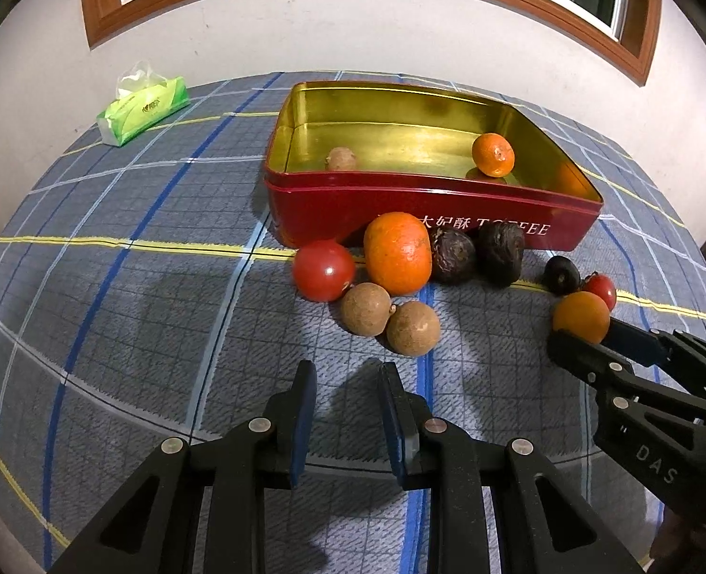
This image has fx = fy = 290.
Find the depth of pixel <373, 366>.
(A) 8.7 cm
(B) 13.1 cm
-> (B)
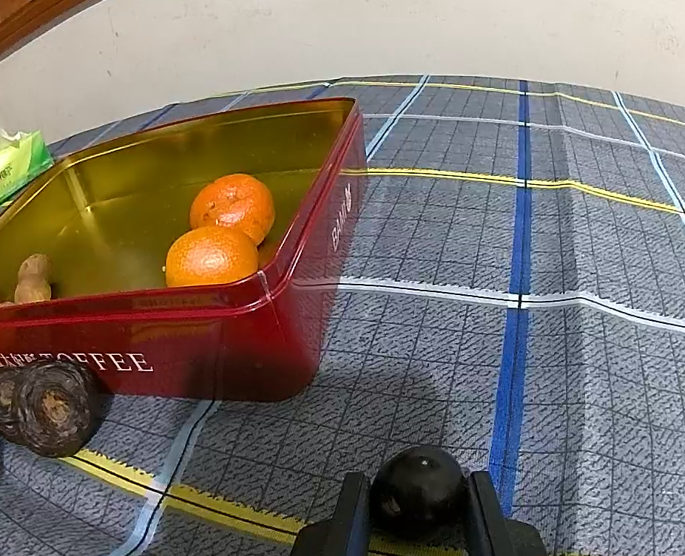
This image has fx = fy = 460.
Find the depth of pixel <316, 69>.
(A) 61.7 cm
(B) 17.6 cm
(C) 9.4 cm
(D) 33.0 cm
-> (A)
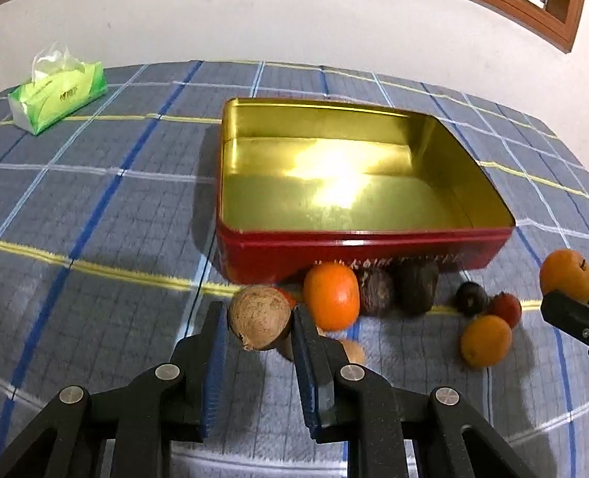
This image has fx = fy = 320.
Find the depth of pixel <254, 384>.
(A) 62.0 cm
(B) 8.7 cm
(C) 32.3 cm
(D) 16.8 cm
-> (D)
